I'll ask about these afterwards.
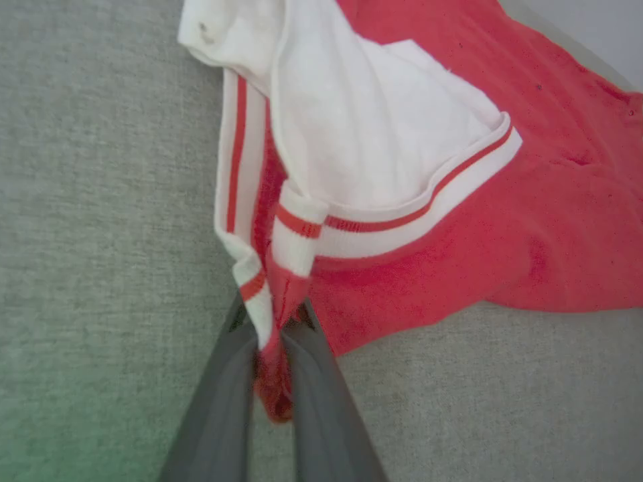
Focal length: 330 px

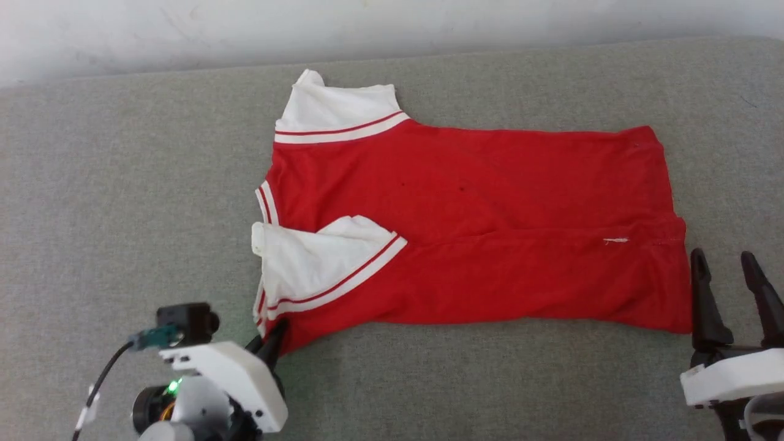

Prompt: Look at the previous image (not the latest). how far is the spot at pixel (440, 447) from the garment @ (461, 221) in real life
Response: They're about 101 mm apart.

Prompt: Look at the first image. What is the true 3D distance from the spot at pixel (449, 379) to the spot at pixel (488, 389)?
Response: The distance is about 27 mm.

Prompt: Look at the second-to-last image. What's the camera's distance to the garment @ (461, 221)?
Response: Maybe 164 mm.

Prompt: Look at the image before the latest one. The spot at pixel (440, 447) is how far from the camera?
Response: Looks like 134 mm.

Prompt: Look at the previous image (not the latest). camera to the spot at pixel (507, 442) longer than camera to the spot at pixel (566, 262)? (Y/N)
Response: N

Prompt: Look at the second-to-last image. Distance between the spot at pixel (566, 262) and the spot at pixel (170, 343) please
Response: Around 216 mm, point to point.

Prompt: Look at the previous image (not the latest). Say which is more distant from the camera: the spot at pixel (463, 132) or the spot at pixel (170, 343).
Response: It would be the spot at pixel (463, 132).

